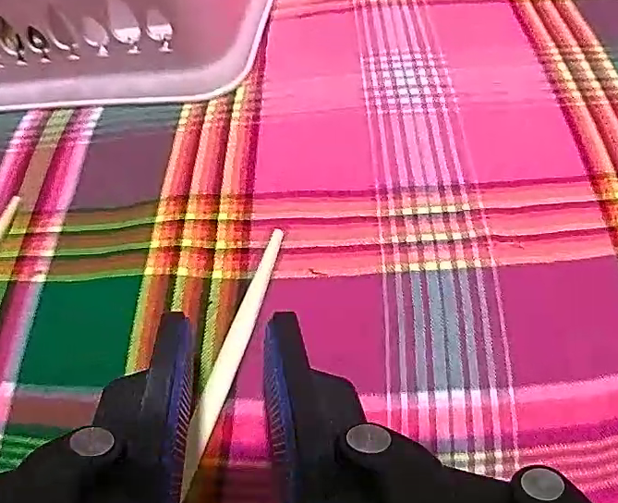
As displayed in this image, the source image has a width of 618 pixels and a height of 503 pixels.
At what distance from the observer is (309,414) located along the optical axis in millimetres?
91

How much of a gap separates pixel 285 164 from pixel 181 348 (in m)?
0.093

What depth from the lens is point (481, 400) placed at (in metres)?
0.135

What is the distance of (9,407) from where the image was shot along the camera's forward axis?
5.72 inches

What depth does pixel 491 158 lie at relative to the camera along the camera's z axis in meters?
0.177

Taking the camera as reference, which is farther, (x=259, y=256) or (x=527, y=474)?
(x=259, y=256)

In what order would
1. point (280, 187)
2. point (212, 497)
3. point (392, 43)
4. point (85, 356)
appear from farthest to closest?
point (392, 43) → point (280, 187) → point (85, 356) → point (212, 497)

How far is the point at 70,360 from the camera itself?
6.03 inches

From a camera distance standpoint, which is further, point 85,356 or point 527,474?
point 85,356

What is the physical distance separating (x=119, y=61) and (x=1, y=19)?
5.5 cm

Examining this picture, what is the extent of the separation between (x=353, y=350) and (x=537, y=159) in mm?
88

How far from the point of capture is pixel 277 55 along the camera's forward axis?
0.722 ft

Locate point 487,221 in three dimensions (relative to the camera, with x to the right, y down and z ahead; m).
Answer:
(0.053, -0.008, 0.164)

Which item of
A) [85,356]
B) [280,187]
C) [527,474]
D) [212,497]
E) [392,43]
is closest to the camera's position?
[527,474]

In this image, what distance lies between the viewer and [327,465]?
0.268ft

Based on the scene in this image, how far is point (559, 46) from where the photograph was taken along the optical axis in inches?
8.05

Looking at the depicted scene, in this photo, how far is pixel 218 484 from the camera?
13.1cm

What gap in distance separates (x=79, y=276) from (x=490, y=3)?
0.662 ft

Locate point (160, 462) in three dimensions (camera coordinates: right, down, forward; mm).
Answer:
(-21, 32, 79)

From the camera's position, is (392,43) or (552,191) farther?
(392,43)

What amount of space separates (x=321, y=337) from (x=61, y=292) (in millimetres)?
83

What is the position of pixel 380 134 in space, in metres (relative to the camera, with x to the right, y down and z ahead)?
(0.025, -0.039, 0.189)

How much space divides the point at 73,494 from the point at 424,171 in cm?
14.2
